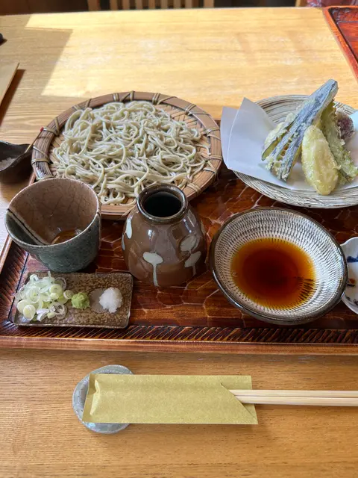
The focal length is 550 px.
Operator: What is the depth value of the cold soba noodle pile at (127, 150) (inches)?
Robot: I'd estimate 23.7 inches.
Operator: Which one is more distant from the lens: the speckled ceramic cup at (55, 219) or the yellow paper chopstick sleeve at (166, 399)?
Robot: The speckled ceramic cup lies farther out.
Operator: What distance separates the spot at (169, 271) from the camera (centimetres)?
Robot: It's roughly 46.5 centimetres from the lens.
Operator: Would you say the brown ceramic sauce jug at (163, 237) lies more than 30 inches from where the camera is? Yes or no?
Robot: no
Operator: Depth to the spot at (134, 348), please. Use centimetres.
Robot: It's about 44.4 centimetres away.
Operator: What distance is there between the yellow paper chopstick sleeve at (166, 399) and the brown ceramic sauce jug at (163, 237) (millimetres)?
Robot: Approximately 126 millimetres.
